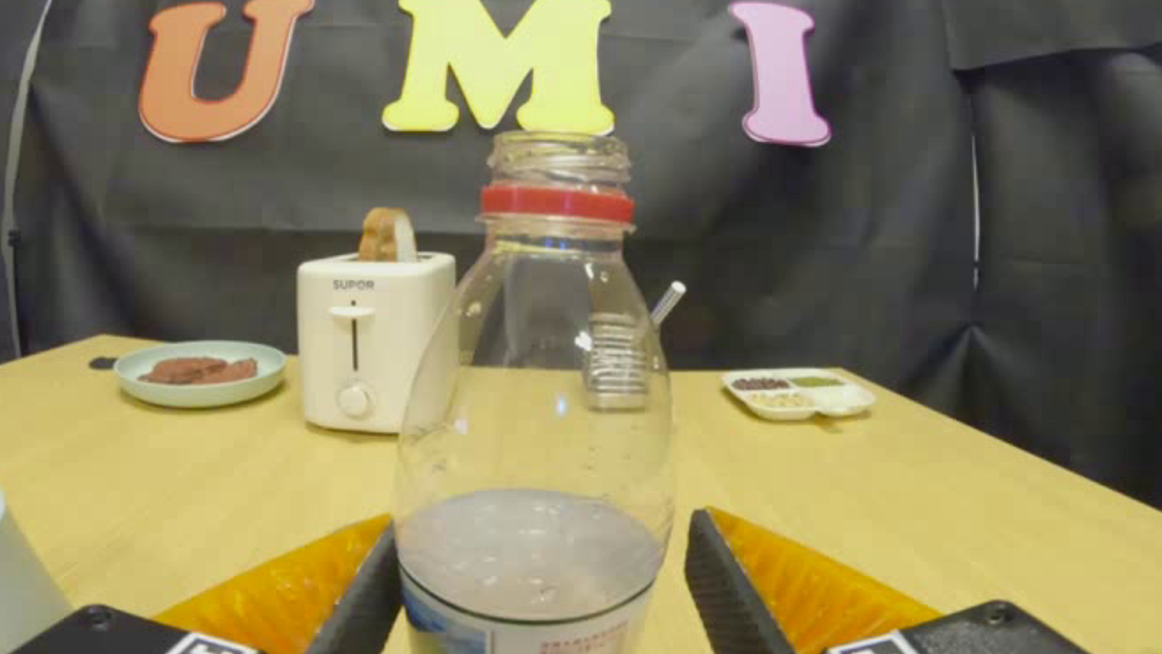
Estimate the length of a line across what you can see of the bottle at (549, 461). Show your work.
Actual size: about 5.7 cm
Endpoints: (399, 461), (670, 461)
Apparent size = 670 - 399 = 271 px
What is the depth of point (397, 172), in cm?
80.4
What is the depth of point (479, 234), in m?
0.814
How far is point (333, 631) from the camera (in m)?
0.088
